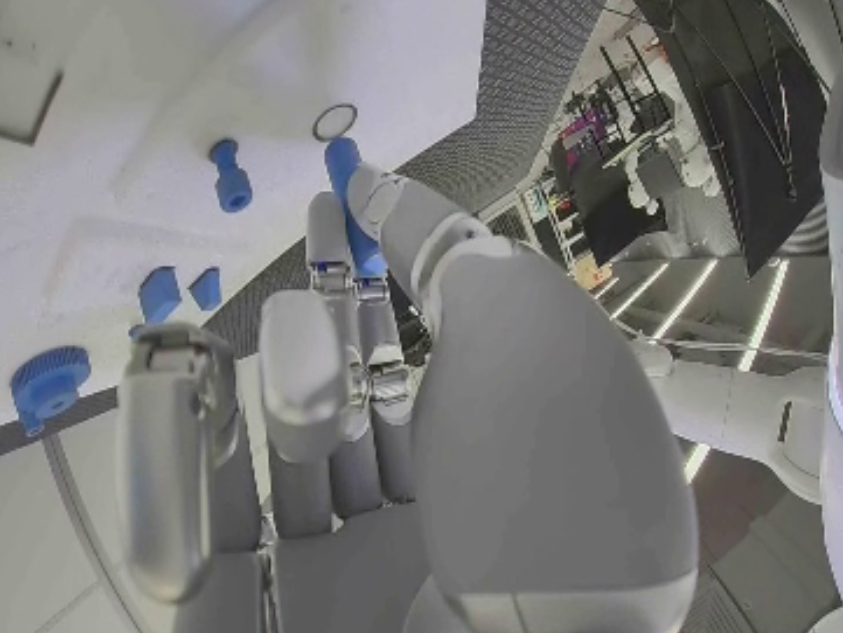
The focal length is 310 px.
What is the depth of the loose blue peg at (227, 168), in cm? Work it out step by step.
Physical span ~ 2.4 cm
Edge pixels: (221, 142), (239, 212)
Span in pixels = sqrt((239 - 221)**2 + (212 - 142)**2) = 72 px
Depth = focal length * physical span / span in pixels = 310 * 2.4 / 72 = 10.3 cm
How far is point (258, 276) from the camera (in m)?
0.25
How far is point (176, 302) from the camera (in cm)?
13.3
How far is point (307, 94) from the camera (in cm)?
10.7
